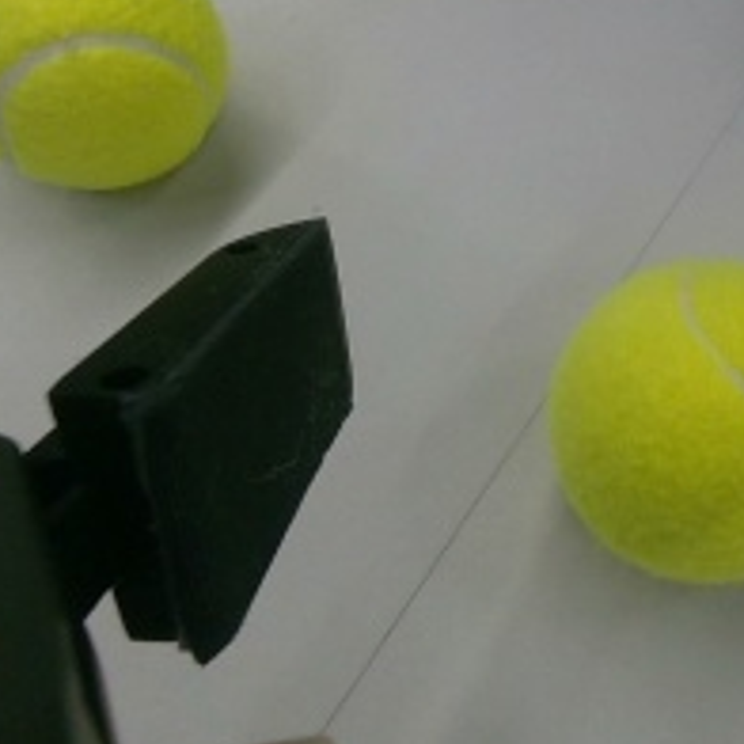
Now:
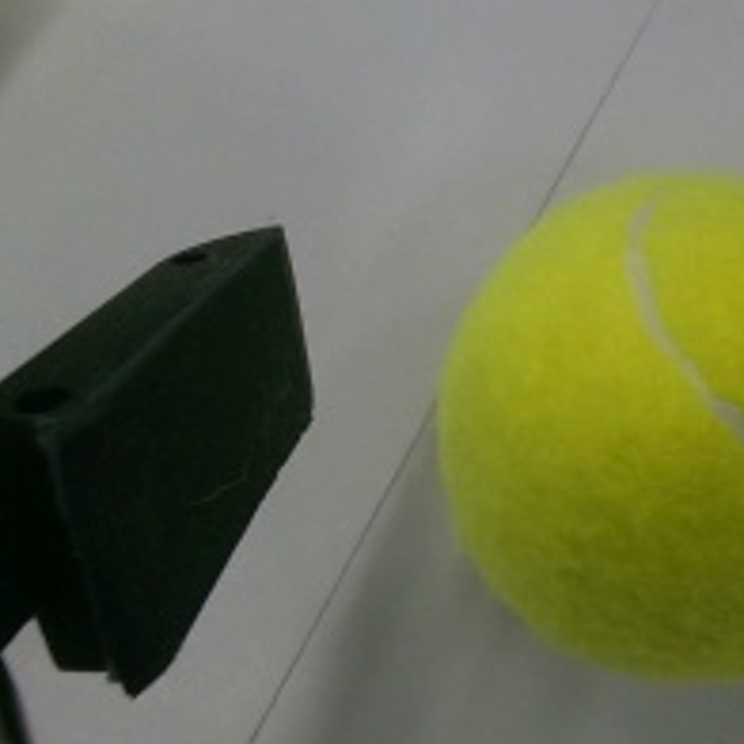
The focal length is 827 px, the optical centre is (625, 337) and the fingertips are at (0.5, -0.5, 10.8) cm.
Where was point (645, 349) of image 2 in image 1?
[688, 338]
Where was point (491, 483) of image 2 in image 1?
[588, 420]
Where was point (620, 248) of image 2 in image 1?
[675, 288]
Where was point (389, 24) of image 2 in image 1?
[511, 175]
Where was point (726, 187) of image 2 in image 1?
[738, 263]
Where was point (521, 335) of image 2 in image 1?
[614, 333]
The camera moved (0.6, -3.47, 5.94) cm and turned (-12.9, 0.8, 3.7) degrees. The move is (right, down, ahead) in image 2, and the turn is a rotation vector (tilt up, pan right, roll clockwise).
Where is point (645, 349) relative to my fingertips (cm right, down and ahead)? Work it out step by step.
Same point in image 1: (688, 338)
Lens distortion: small
With the camera's turn undone = (688, 338) rotated by (12.9, -0.8, -3.7) degrees = (672, 145)
Shift in y = 145 - 349 = -204 px
Pixels from centre = 145 - 337 = -192 px
Depth = (focal length * move down - pixels from centre * move ahead) / shift = (827 * (-3.47) - (-192) * 5.94) / (-204) = (-2869.69 - (-1140.48)) / (-204) = -1729.21 / (-204) = 8.5 cm
Right of the camera = (x - centre x) * depth / focal length = (645 - 625) * 8.5 / 827 = 0.2 cm
Down from the camera = (y - centre y) * depth / focal length = (349 - 337) * 8.5 / 827 = 0.1 cm
From the fingertips = (right, down, depth) - fingertips = (0.2, 0.1, 8.5) - (0.5, -0.5, 10.8) = (-0.3, 0.6, -2.3) cm
If I closed now, would that point be between the fingertips? yes
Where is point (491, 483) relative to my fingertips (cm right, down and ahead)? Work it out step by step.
Same point in image 1: (588, 420)
Lens distortion: small
With the camera's turn undone = (588, 420) rotated by (12.9, -0.8, -3.7) degrees = (576, 236)
Shift in y = 236 - 483 = -247 px
Pixels from centre = 236 - 337 = -101 px
Depth = (focal length * move down - pixels from centre * move ahead) / shift = (827 * (-3.47) - (-101) * 5.94) / (-247) = (-2869.69 - (-599.94)) / (-247) = -2269.75 / (-247) = 9.2 cm
Right of the camera = (x - centre x) * depth / focal length = (491 - 625) * 9.2 / 827 = -1.5 cm
Down from the camera = (y - centre y) * depth / focal length = (483 - 337) * 9.2 / 827 = 1.6 cm
From the fingertips = (right, down, depth) - fingertips = (-1.5, 1.6, 9.2) - (0.5, -0.5, 10.8) = (-2.0, 2.1, -1.6) cm
If I closed now, would that point be between the fingertips? maybe
